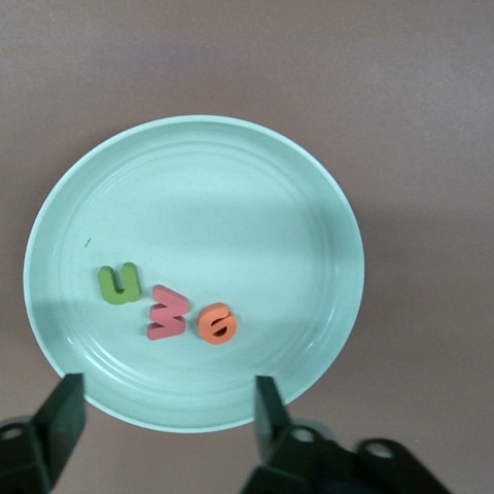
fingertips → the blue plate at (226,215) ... 11.4 centimeters
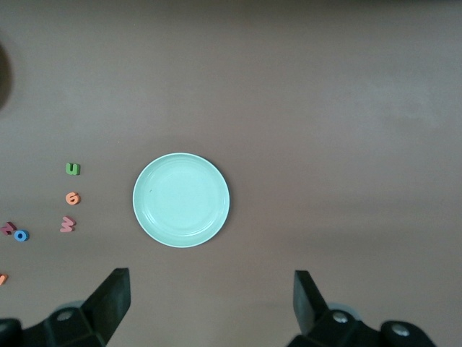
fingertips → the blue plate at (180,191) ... 44.0 centimeters
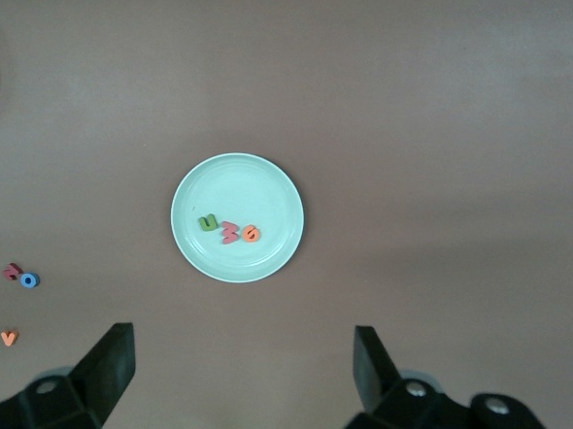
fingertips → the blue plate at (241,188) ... 41.7 centimeters
